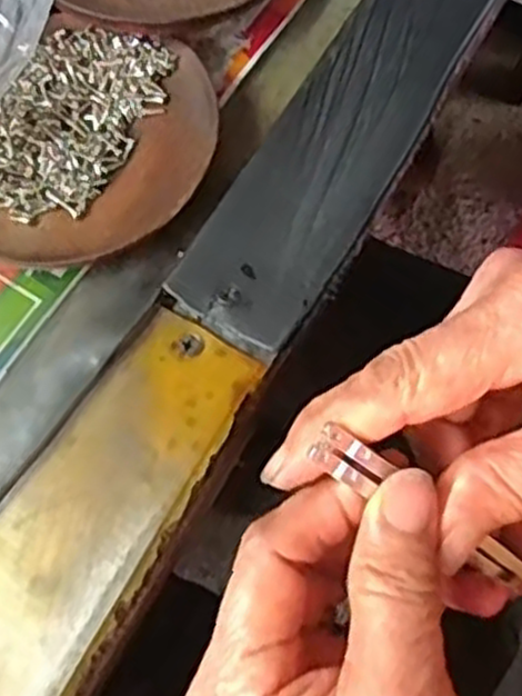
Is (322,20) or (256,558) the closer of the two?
(256,558)

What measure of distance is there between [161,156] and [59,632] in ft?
0.54

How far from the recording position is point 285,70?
32.6 cm

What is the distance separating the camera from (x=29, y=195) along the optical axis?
30.0 cm

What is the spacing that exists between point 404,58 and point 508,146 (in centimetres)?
78.7

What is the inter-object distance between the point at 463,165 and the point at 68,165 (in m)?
0.79

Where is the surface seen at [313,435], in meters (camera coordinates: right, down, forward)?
(0.014, 0.020, 0.218)

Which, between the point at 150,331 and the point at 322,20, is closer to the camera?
the point at 150,331

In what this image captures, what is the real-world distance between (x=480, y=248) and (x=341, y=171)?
74.0 centimetres

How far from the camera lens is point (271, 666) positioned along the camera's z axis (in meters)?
0.21

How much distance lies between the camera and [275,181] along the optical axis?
30.1 centimetres

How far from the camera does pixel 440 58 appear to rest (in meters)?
0.32

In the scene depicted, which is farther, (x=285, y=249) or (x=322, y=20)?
(x=322, y=20)

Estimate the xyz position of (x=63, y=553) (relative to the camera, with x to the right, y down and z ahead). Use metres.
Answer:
(-0.062, 0.061, 0.271)

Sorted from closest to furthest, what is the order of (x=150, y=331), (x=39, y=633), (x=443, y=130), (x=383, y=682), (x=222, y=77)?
(x=383, y=682) < (x=39, y=633) < (x=150, y=331) < (x=222, y=77) < (x=443, y=130)

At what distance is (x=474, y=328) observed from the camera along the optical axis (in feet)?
0.69

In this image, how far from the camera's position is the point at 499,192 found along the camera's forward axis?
100.3 cm

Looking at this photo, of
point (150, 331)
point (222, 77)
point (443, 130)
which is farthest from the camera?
point (443, 130)

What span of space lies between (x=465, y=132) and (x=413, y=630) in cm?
92.3

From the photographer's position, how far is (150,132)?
0.31 meters

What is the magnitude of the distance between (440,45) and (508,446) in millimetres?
176

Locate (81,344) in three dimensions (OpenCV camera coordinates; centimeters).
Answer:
(-6.3, -0.3, 28.6)

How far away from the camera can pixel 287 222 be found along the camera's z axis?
295 millimetres
